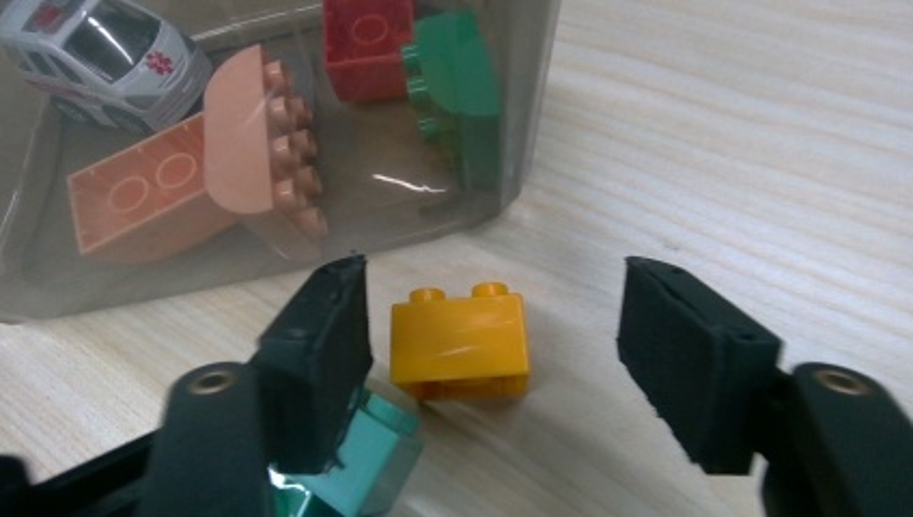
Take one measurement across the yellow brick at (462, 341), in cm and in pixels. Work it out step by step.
Physical size ≈ 3.1 cm
Edge pixels: (391, 346), (526, 338)
Size in the image = √((526 - 391)² + (346 - 338)²) = 135 px
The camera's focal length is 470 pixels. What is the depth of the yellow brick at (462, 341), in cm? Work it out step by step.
Depth = focal length × physical size / size in the image = 470 × 3.1 / 135 = 10.8 cm
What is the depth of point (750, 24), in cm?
17.5
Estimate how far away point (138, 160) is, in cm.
14.7
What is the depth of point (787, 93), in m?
0.160
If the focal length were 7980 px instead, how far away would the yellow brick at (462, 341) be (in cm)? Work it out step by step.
Depth = focal length × physical size / size in the image = 7980 × 3.1 / 135 = 183.2 cm
